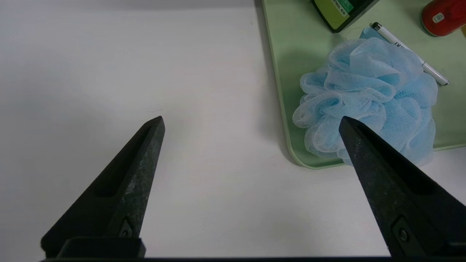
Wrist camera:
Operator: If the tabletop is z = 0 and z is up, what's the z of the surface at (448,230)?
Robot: 22.5 centimetres
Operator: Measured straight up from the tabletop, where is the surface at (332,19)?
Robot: 1.7 centimetres
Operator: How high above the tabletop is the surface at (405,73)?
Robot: 11.4 centimetres
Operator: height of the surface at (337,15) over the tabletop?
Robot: 2.8 centimetres
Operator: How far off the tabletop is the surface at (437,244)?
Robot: 22.4 centimetres
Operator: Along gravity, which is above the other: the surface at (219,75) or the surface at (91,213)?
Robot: The surface at (91,213)
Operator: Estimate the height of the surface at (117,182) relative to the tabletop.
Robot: 19.6 centimetres
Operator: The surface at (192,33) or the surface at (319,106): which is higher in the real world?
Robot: The surface at (319,106)
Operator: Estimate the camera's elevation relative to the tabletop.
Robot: 27.9 centimetres
